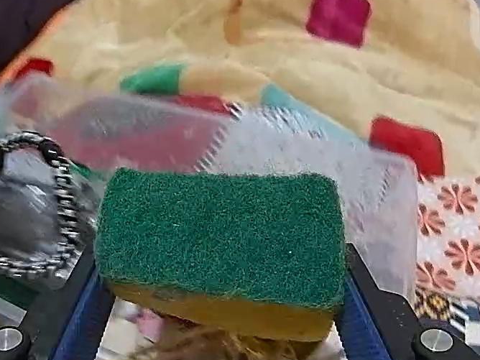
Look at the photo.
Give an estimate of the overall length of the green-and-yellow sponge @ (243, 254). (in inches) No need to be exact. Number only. 2
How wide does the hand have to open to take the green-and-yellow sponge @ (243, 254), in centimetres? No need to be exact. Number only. 4
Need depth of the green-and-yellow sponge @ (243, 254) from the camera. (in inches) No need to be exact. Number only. 4
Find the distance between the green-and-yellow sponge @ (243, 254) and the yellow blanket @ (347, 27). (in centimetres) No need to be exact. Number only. 56
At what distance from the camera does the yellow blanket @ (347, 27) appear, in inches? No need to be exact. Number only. 23
